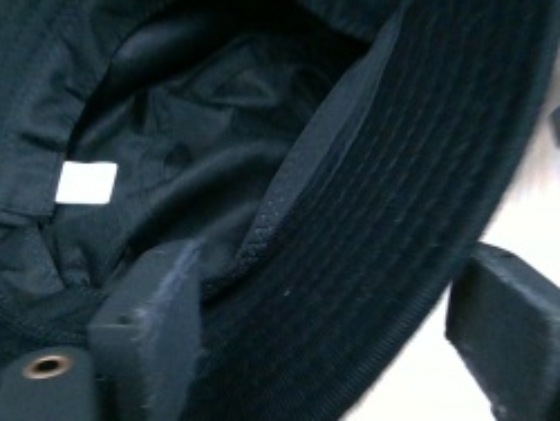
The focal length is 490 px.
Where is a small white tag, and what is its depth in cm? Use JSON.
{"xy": [86, 182], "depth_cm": 25.2}
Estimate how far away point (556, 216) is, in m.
0.231
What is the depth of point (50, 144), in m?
0.259
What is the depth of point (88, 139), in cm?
26.5
